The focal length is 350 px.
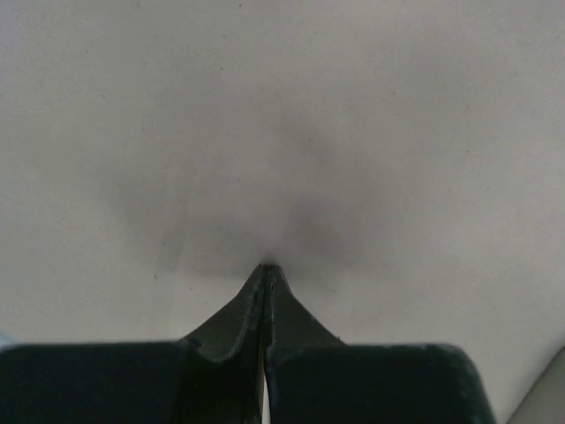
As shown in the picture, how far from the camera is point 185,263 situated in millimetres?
150

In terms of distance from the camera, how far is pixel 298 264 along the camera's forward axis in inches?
5.77

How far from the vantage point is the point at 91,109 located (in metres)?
0.122

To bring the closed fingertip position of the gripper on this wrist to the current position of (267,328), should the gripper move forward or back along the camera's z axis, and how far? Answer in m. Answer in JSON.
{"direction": "back", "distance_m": 0.063}

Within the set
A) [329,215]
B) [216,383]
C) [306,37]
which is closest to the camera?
[216,383]

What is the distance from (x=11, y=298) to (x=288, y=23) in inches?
6.97

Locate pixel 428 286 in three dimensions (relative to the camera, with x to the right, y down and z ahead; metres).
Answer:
(0.061, 0.031, 0.148)

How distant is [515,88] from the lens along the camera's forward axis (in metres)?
0.111

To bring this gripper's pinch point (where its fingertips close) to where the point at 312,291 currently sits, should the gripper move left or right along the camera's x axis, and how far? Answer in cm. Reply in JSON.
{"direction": "right", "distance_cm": 1.9}

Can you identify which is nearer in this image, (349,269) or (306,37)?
(306,37)

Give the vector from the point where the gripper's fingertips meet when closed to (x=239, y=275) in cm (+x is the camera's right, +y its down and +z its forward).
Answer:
(-1.3, 0.2, 0.3)

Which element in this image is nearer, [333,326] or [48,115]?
[48,115]

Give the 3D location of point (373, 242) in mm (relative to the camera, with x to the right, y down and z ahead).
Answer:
(35, 11, 140)

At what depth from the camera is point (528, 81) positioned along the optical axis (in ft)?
0.360

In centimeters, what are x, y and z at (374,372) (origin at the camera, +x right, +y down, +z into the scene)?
(0.8, 1.5, 3.2)

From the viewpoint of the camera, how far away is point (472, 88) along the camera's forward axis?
0.367ft

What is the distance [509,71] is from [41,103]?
0.527 ft

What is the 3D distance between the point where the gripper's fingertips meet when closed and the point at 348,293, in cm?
3.6

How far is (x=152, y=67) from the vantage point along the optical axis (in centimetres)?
11.5

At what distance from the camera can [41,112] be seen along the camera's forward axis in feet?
0.405

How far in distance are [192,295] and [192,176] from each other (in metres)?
0.059

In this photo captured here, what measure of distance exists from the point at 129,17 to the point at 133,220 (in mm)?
74

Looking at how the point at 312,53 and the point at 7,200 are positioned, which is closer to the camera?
the point at 312,53

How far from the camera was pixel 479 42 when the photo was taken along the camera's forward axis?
106mm

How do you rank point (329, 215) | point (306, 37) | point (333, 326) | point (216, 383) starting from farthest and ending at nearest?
point (333, 326) → point (329, 215) → point (306, 37) → point (216, 383)

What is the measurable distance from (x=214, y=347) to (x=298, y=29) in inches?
3.73

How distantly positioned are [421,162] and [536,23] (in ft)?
0.169
